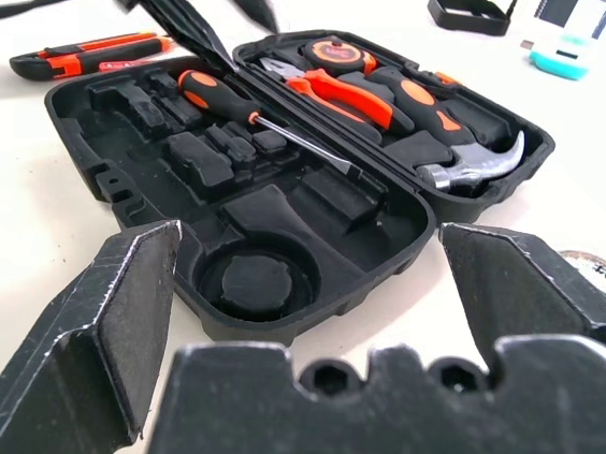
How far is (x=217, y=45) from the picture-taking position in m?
0.328

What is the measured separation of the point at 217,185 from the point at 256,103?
0.299 feet

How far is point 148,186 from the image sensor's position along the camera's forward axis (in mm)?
251

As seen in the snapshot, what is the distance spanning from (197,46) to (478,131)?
22.6 centimetres

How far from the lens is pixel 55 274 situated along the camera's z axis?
0.686ft

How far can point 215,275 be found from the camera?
202 millimetres

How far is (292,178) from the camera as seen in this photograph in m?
0.269

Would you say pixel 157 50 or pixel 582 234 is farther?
pixel 157 50

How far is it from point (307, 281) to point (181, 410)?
0.162m

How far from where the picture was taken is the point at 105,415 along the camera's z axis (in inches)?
2.44

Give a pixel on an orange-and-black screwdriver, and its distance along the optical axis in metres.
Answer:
(208, 87), 0.316 metres

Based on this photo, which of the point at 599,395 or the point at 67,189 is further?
the point at 67,189

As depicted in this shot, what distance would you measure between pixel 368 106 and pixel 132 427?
0.297m

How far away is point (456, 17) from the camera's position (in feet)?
1.925

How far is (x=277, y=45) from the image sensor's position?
391mm

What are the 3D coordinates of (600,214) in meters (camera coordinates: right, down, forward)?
(0.215, -0.009, 0.314)

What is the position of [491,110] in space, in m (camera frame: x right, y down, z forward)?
(0.150, -0.094, 0.342)

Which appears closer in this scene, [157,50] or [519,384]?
[519,384]
